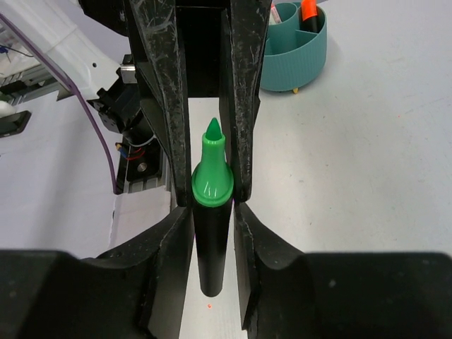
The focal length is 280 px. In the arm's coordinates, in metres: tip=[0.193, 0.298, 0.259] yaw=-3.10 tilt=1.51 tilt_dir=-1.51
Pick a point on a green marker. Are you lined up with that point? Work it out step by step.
Green marker: pixel (212, 179)
Spot straight below the gripper: (214, 204)
Gap right in the image ≈ 0.015 m
Gap up in the image ≈ -0.017 m (measured in the arm's xy plane; from this camera angle, the point appears above the landing spot)
Image right, in the arm's axes = (cos(yaw), sin(yaw)) = (cos(-3.10), sin(-3.10)) = (-0.999, -0.042)
Image up, in the arm's axes = (-sin(yaw), cos(yaw)) = (0.042, -0.999)
Move = gap right × image right + gap up × image up = 0.015 × (-0.999, -0.042) + (-0.017) × (0.042, -0.999) = (-0.016, 0.016) m
New position = tip + move = (0.193, 0.298) + (-0.016, 0.016) = (0.177, 0.314) m
Distance to move = √((-0.016)² + 0.016²) = 0.023 m
Lined up (within 0.02 m)? 0.023 ≥ 0.02, so no
